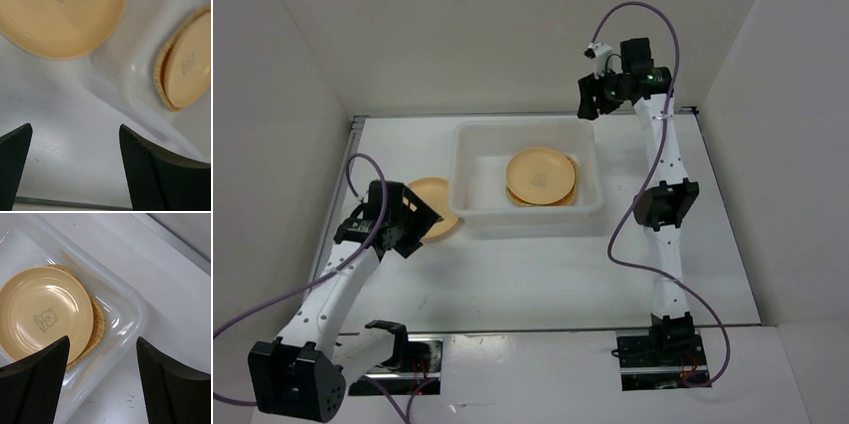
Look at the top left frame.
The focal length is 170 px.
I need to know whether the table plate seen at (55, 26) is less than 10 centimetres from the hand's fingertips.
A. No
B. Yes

A. No

